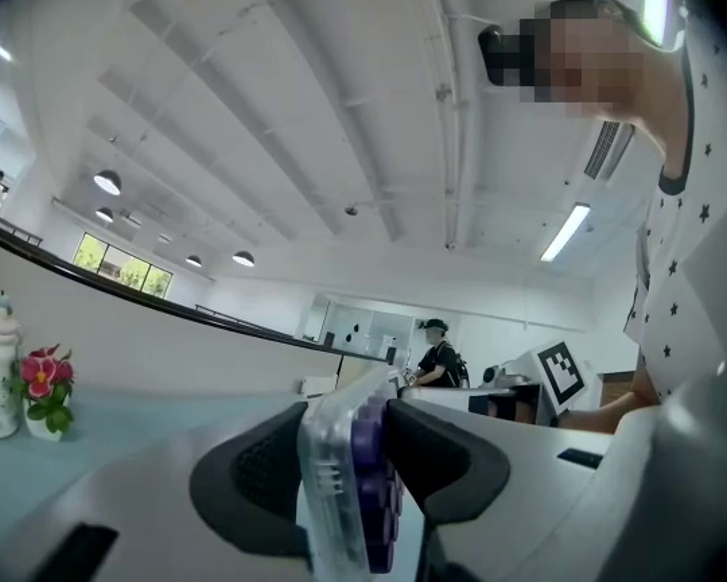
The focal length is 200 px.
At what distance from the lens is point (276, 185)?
3.43 m

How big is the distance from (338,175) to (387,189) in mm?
811

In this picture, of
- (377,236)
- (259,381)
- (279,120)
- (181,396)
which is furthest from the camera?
(377,236)

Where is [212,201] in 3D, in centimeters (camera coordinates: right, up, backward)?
(-346.0, 215.3, -380.0)

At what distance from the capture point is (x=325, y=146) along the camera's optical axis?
2.55m

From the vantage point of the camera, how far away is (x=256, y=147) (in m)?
2.58

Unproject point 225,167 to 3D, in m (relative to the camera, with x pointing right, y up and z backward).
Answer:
(-2.542, 2.390, -3.033)

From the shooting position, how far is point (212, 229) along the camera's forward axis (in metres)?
4.67

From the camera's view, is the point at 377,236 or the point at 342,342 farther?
the point at 342,342

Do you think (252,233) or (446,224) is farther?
(252,233)

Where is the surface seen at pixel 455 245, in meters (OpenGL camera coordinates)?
(1.735, 0.855, -3.663)

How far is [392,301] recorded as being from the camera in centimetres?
389.0

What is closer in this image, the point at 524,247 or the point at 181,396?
the point at 181,396

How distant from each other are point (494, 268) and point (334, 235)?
3416 millimetres

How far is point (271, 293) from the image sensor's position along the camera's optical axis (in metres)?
4.94

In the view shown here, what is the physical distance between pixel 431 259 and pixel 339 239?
2146 mm

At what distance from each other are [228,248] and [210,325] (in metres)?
6.48

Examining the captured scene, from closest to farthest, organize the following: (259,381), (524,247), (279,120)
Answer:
(259,381) → (279,120) → (524,247)

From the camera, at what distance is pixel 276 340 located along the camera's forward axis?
826 mm

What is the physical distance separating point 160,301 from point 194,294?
6.89 meters

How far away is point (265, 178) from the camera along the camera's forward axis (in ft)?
10.77

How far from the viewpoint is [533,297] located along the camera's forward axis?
3060 millimetres

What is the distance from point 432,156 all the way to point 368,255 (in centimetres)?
239.9
